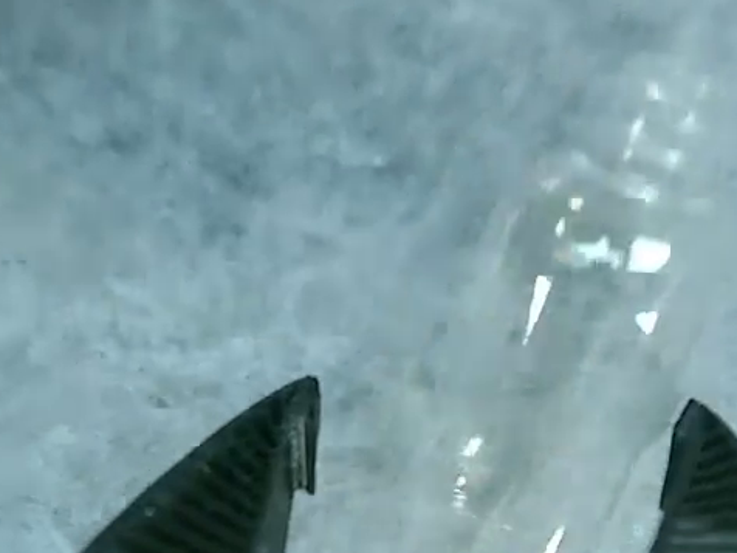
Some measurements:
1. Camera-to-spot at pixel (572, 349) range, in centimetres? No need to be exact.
15
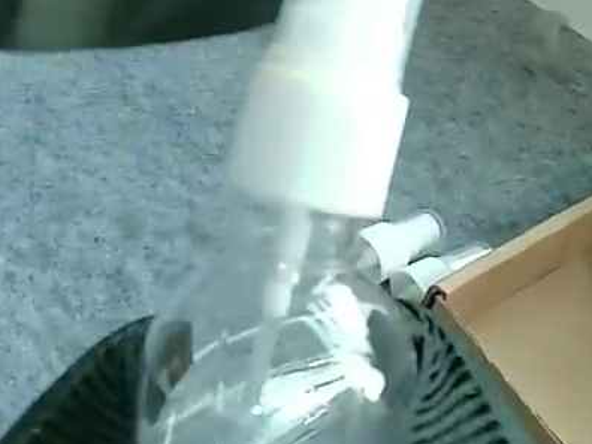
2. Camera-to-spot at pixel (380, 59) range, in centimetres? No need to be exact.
8
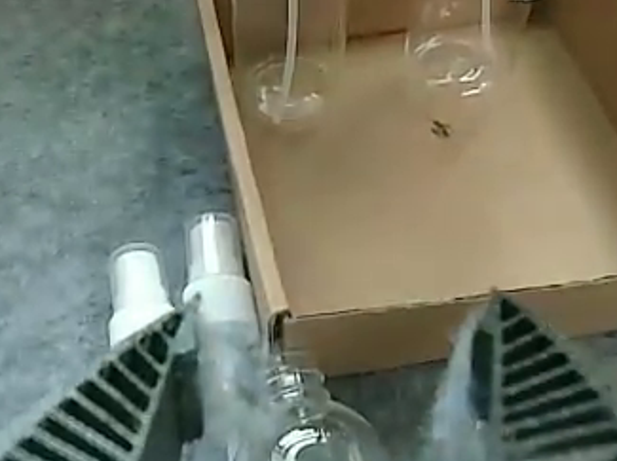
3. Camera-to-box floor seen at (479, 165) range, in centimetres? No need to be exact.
31
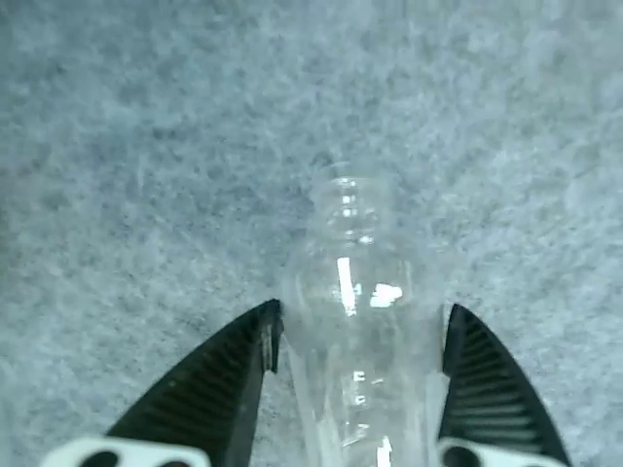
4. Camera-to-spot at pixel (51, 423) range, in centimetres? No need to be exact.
17
